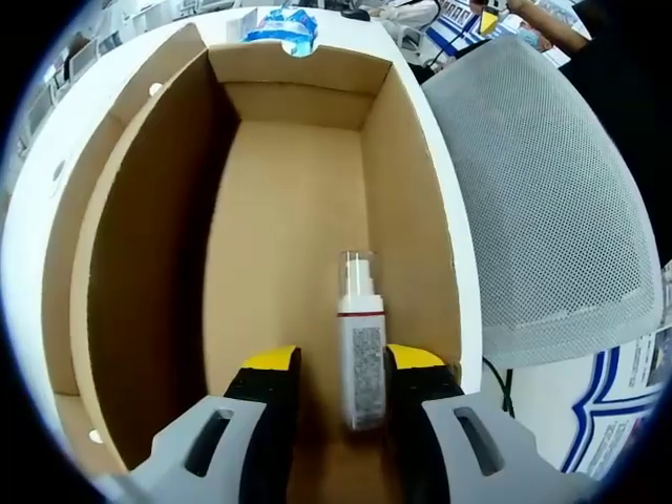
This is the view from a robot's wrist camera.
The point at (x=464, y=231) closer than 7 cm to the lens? no
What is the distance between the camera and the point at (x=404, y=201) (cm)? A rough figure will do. 13 cm, roughly.
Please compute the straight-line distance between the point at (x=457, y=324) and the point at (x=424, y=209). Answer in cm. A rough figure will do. Roughly 6 cm in a straight line.
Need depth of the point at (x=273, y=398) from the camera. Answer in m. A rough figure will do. 0.06 m.
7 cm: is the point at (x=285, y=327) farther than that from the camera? yes
